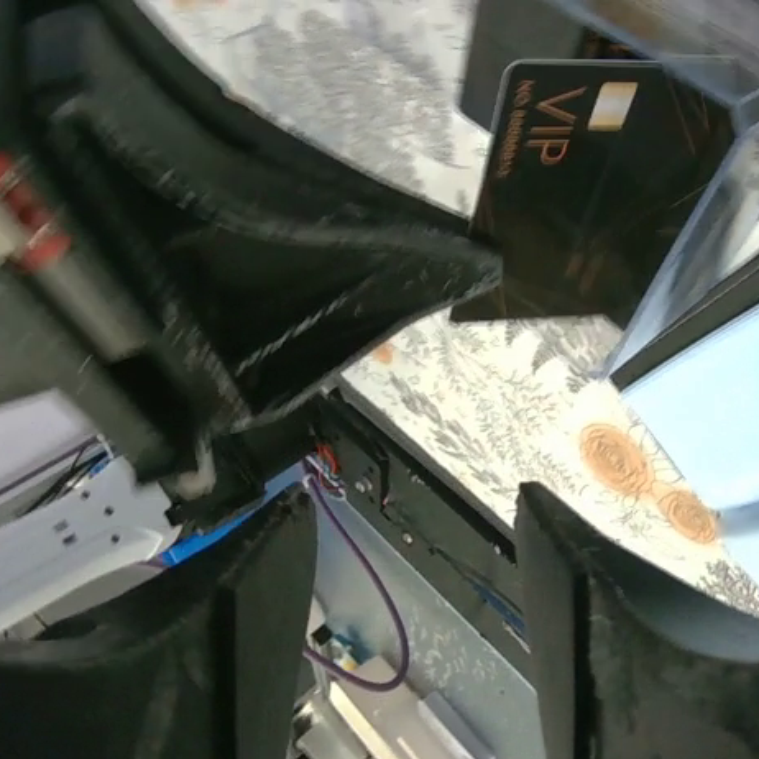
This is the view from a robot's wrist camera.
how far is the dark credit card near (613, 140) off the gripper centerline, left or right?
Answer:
4.6 cm right.
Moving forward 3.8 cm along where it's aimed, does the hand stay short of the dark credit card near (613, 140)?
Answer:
Yes.
